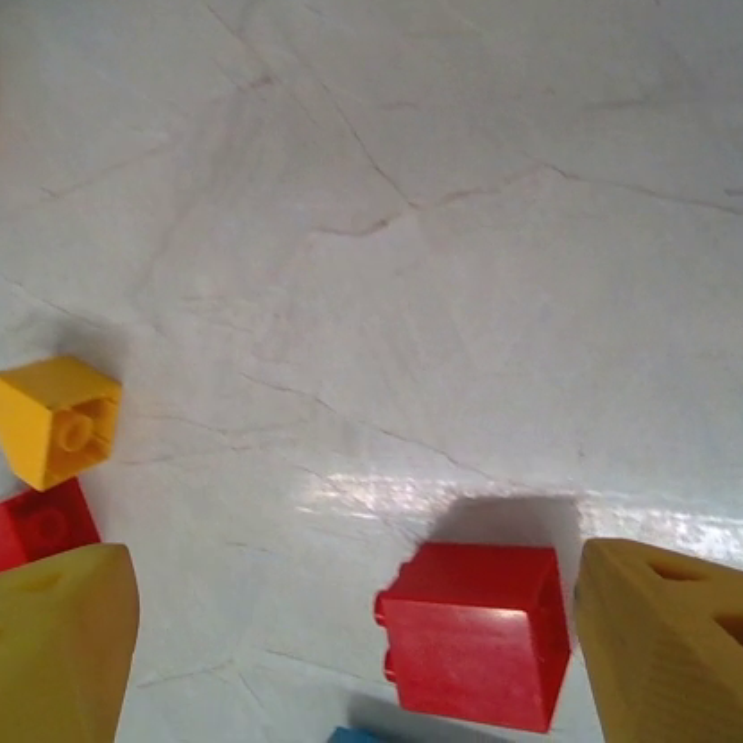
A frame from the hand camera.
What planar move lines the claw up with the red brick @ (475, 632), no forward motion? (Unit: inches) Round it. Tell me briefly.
You'd go 1 in right and 3 in down.
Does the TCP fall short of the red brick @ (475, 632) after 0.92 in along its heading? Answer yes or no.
Yes.
